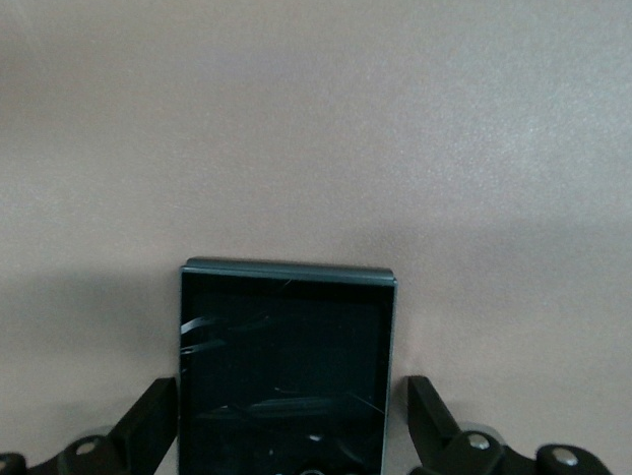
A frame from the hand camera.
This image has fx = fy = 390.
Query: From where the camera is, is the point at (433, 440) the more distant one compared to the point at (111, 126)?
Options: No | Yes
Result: No
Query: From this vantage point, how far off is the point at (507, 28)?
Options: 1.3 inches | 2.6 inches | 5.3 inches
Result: 5.3 inches
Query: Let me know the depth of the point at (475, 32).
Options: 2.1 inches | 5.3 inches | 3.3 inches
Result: 5.3 inches
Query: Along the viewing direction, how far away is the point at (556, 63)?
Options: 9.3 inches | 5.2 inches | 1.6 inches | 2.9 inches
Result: 5.2 inches
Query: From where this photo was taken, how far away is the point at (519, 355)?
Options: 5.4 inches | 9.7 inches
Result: 5.4 inches
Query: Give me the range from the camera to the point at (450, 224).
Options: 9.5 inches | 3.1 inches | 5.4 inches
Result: 5.4 inches
